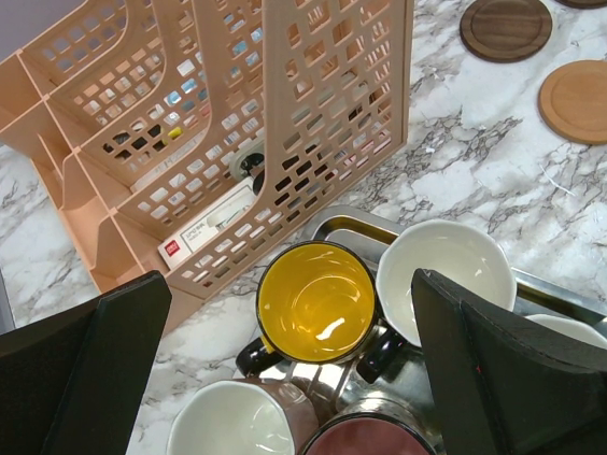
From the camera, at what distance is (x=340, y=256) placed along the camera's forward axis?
31.8cm

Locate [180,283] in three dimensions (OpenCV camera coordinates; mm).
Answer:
(-101, 46, 348)

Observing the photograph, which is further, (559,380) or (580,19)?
(580,19)

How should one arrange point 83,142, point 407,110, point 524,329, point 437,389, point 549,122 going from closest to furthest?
point 524,329 → point 437,389 → point 407,110 → point 549,122 → point 83,142

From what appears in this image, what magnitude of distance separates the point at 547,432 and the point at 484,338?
25 mm

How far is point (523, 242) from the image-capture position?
1.200ft

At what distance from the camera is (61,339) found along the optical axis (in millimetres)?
87

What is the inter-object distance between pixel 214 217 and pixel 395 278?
18.7 centimetres

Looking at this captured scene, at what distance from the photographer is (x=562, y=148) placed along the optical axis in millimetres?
385

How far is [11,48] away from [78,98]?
4.81 inches

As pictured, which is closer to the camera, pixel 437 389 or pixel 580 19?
pixel 437 389

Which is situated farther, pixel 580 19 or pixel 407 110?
pixel 580 19

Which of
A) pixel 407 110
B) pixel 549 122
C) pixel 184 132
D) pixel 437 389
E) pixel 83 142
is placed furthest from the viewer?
pixel 184 132

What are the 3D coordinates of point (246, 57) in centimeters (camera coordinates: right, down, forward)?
(-4.3, -12.8, 31.8)

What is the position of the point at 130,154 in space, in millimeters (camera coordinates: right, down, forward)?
(-177, -75, 434)

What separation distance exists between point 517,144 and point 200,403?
1.159 feet

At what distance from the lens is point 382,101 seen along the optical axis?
328 mm

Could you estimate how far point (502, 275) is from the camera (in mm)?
257

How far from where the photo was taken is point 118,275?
0.430 meters

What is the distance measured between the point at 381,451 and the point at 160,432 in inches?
8.74

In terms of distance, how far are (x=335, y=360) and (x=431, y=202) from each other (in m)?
0.187

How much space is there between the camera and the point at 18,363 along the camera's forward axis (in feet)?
0.243

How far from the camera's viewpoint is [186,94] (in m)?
0.418
